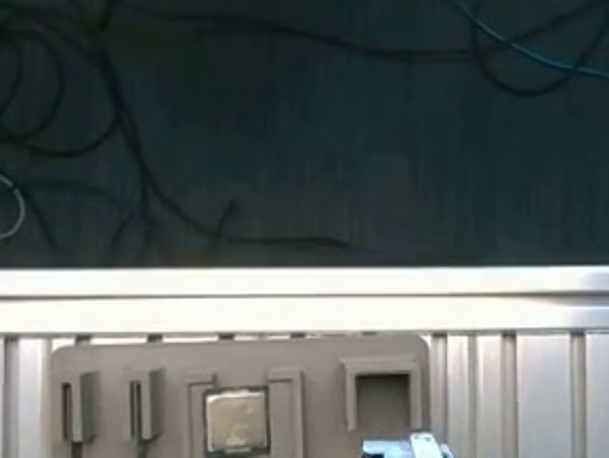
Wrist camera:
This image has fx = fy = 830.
Input: Depth to the square chip, please. Reply in plain English.
Output: From the lens, the square chip is about 44.5 centimeters away.
